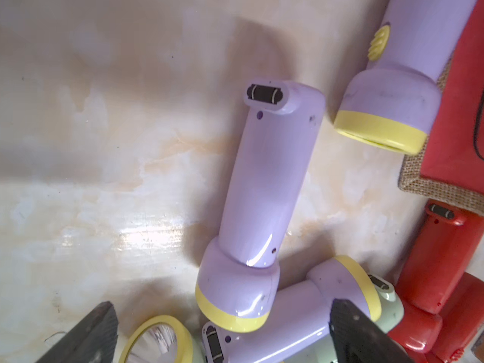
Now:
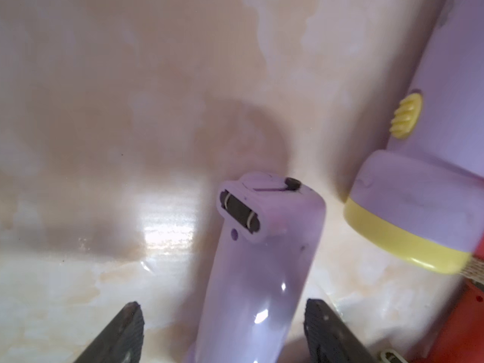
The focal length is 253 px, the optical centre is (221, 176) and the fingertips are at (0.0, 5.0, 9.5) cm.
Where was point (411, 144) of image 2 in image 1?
[383, 59]
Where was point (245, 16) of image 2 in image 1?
out of view
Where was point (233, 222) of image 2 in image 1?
[259, 105]
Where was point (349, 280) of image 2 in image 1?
[336, 199]
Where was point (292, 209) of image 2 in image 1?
[303, 88]
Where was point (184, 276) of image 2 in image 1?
[209, 176]
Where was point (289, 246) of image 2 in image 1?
[302, 116]
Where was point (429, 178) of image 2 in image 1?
[396, 77]
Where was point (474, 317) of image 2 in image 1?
[433, 239]
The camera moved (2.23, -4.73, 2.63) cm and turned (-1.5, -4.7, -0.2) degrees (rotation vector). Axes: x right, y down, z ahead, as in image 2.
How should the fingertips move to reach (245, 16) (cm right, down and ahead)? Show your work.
Same point in image 1: out of view, so can't triangulate
Estimated depth ~ 8.3 cm
Right of the camera ~ 0.8 cm
Down from the camera ~ -4.9 cm
Offset = (right, down, depth) - fingertips = (0.8, -4.9, 8.3) - (0.0, 5.0, 9.5) = (0.8, -9.9, -1.2) cm
If I closed now, would that point be between the fingertips? no
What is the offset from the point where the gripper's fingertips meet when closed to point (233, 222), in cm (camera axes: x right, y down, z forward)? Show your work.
Same point in image 1: (259, 105)
Lens distortion: small
With the camera's turn undone = (259, 105) rotated by (1.5, 4.7, 0.2) degrees = (281, 97)
Parallax in y = 97 - 222 = -125 px
Pixels from centre = 97 - 176 = -79 px
Depth = (focal length * move down - pixels from centre * move ahead) / parallax = (253 * (-4.73) - (-79) * 2.63) / (-125) = (-1196.69 - (-207.77)) / (-125) = -988.92 / (-125) = 7.9 cm
Right of the camera = (x - centre x) * depth / focal length = (233 - 221) * 7.9 / 253 = 0.4 cm
Down from the camera = (y - centre y) * depth / focal length = (222 - 176) * 7.9 / 253 = 1.4 cm
Offset = (right, down, depth) - fingertips = (0.4, 1.4, 7.9) - (0.0, 5.0, 9.5) = (0.4, -3.6, -1.6) cm
If I closed now, would that point be between the fingertips? no
